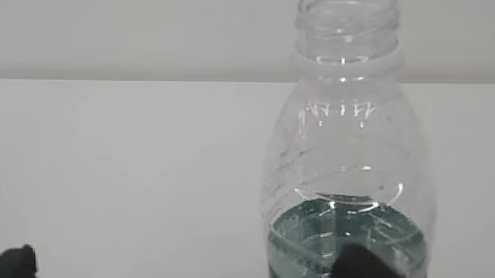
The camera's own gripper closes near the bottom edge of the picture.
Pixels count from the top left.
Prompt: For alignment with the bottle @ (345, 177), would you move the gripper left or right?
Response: Right, judging by the image.

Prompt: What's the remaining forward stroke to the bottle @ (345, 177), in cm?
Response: Something like 6 centimetres.

